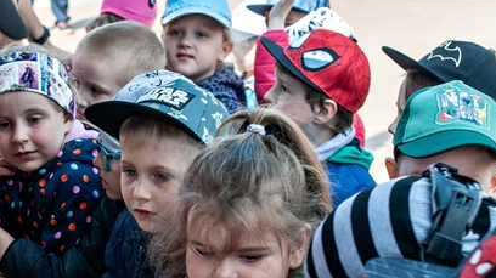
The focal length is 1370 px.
Out of the child wearing spider-man cap at pixel <326, 102> and the girl in floral jacket at pixel <243, 247>, the one further from the camera is the child wearing spider-man cap.
In this image, the depth of the girl in polka dot jacket at pixel <29, 159> is roughly 238 cm.
By my estimate, the boy in navy jacket at pixel <128, 273> is 213 cm from the camera.
Of the red spider-man cap at pixel <327, 66> and point <163, 147>, the shallower in depth is point <163, 147>.
